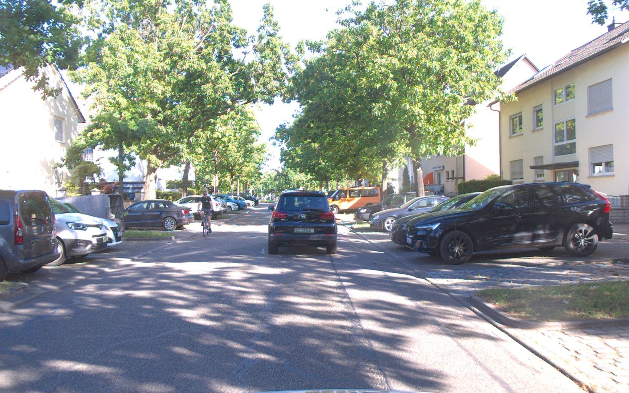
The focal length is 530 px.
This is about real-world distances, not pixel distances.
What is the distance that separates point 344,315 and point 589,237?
799cm

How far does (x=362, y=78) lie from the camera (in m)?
25.4

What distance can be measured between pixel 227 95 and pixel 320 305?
2005 centimetres

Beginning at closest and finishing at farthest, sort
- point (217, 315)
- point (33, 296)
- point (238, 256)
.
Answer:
point (217, 315)
point (33, 296)
point (238, 256)

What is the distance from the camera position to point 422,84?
2441 cm

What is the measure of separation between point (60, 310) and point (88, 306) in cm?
37

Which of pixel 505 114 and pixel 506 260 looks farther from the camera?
pixel 505 114

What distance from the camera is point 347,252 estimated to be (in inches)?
574

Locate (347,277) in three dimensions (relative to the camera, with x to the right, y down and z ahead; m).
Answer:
(0.52, 1.51, 9.97)

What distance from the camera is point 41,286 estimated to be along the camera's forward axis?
9.86 m

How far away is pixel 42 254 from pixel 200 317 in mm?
5726

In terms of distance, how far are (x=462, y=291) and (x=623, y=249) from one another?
241 inches

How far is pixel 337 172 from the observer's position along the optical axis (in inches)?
2153

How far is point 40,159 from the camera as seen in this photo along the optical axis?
28.7 meters

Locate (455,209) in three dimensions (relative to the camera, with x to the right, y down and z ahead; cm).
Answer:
(317, 36, 1234)

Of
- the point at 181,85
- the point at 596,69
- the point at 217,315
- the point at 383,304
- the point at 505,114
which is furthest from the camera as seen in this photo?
the point at 505,114

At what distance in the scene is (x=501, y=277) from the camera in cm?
974

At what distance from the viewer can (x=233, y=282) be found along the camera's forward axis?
368 inches

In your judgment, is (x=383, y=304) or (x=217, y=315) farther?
(x=383, y=304)

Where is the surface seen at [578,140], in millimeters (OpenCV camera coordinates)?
(12845, -2527, 26299)

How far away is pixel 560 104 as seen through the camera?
28104 millimetres

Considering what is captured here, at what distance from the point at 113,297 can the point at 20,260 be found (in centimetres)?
285
